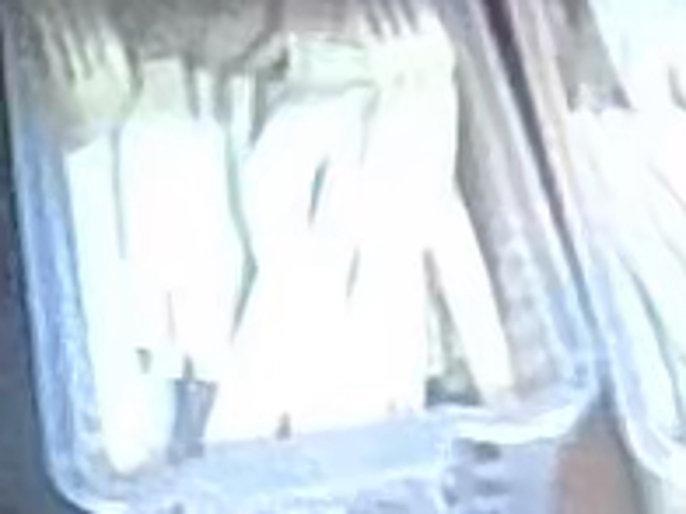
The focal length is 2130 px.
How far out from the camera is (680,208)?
581 mm

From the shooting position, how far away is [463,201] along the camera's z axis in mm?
582

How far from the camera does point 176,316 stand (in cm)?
55.8

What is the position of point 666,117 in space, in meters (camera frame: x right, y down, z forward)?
(0.090, -0.039, 0.598)

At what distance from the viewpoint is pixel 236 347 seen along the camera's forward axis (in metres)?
0.559

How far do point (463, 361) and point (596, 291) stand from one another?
4.0 centimetres

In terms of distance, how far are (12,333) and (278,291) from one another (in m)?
0.071

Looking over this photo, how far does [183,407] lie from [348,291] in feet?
0.184

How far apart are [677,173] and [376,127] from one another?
8.4 centimetres

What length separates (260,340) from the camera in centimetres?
56.1

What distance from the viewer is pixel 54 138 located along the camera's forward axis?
57.0cm

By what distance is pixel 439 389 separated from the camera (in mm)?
563

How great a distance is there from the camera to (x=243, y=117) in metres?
0.588

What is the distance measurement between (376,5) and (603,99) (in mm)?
71

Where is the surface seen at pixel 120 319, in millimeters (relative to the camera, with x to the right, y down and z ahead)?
(-58, 16, 554)

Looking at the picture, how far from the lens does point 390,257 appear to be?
575mm

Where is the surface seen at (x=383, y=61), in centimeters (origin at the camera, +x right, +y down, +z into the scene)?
(1.1, -5.4, 59.4)
